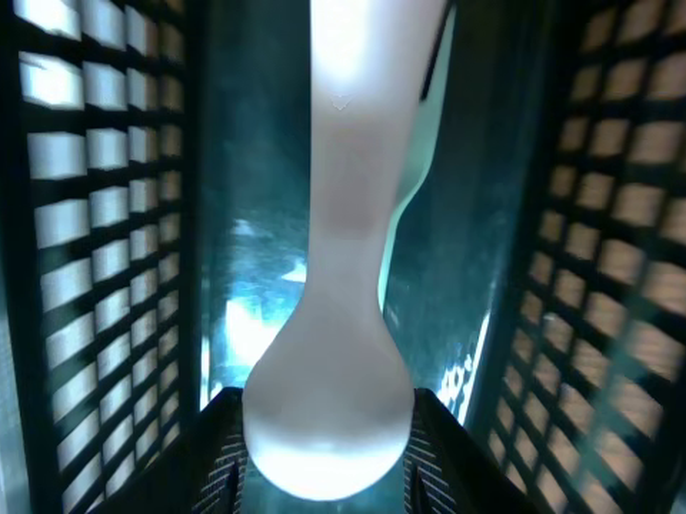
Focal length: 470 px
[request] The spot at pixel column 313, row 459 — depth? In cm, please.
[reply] 10 centimeters
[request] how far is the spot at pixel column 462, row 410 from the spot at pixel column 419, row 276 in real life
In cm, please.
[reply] 6 centimeters
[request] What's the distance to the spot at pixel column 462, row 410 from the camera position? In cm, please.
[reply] 17 centimeters
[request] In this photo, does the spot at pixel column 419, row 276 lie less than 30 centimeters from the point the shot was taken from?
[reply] yes
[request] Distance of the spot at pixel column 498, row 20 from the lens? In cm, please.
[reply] 13 centimeters
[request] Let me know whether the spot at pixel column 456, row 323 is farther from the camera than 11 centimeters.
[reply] yes
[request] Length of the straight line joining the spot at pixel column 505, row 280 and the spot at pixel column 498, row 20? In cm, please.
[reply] 8 centimeters
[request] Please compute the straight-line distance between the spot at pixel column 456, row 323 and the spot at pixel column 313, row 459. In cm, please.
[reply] 8 centimeters
